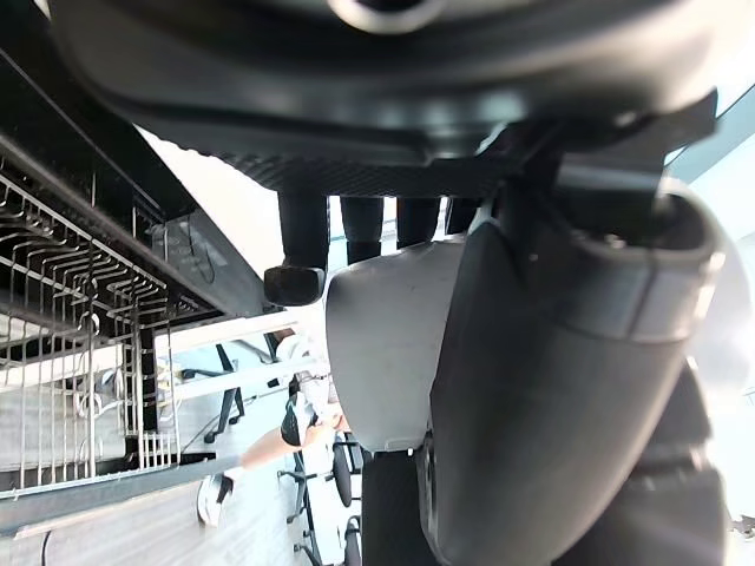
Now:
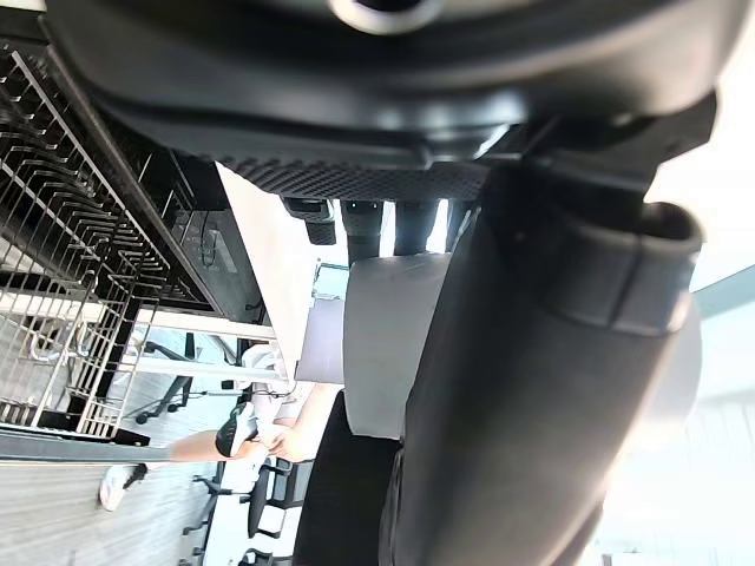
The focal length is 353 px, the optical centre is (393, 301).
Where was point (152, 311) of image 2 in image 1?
[167, 335]
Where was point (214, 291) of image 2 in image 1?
[217, 295]
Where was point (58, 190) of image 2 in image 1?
[16, 241]
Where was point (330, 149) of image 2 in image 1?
on the gripper
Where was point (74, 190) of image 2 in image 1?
[31, 235]
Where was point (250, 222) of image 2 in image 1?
[208, 191]
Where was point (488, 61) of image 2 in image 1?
on the gripper
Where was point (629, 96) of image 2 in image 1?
on the gripper
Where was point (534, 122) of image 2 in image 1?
on the gripper
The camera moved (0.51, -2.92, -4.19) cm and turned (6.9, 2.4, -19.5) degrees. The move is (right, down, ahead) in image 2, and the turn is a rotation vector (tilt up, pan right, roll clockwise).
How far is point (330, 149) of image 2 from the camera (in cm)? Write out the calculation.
In image 1: it moves with the camera, so can't triangulate
Estimated depth ≈ 4.8 cm
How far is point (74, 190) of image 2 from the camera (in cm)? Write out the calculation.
In image 1: (31, 235)
Lens distortion: small
Corrected for the turn = (31, 235) rotated by (-6.9, -2.4, 19.5) degrees = (50, 156)
Shift in y = 156 − 190 = -34 px
Pixels from centre = 156 − 301 = -145 px
Depth = (focal length × move down − pixels from centre × move ahead) / shift = (353 × (-2.92) − (-145) × (-4.19)) / (-34) = (-1030.76 − 607.55) / (-34) = -1638.31 / (-34) = 48.2 cm
